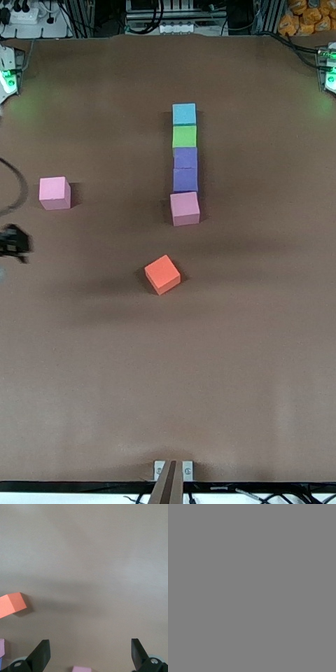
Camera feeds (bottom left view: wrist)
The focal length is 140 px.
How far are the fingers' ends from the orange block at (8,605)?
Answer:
14.4 inches
